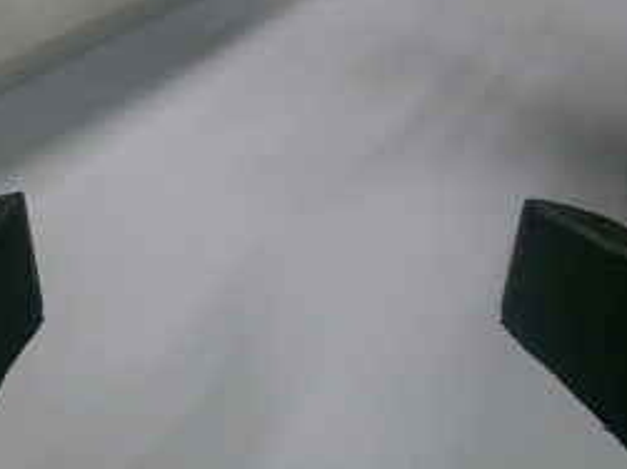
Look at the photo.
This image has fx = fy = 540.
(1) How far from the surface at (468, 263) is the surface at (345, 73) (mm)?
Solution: about 133 mm
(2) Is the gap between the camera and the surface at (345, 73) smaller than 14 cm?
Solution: nope
